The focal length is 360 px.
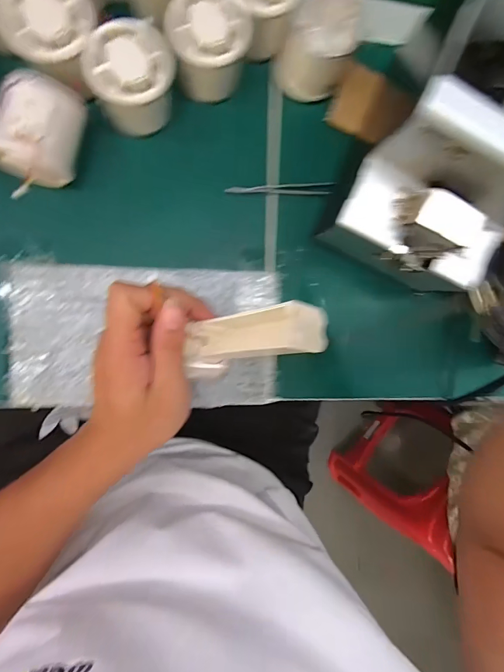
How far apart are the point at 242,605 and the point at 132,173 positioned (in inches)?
13.94

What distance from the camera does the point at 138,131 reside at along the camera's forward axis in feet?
1.047

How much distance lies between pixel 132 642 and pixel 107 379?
0.495 ft

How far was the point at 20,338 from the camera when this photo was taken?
313 millimetres

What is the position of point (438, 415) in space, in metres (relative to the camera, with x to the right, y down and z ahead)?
(0.245, 0.104, 0.474)

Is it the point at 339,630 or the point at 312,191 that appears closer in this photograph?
the point at 339,630

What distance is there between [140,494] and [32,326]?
18.0 cm

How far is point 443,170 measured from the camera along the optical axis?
0.823ft

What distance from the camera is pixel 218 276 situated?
0.332 meters

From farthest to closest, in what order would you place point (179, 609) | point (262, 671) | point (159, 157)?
point (159, 157) → point (179, 609) → point (262, 671)

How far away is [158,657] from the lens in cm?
20.9

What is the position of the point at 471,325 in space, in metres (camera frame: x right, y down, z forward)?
(0.227, -0.011, 0.369)

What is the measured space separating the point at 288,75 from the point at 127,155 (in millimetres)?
160

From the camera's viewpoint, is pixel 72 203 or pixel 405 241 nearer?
pixel 405 241

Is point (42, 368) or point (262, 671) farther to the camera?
point (42, 368)

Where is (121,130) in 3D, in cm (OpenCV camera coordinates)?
(-11.2, -17.7, 31.2)

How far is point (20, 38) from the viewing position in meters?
0.252

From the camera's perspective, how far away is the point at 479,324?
364mm

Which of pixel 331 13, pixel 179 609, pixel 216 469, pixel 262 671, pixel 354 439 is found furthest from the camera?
pixel 354 439

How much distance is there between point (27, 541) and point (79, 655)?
109 millimetres

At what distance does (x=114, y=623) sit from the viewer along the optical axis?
225 mm

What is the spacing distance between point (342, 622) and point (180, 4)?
17.29 inches

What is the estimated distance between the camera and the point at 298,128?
33.8 cm
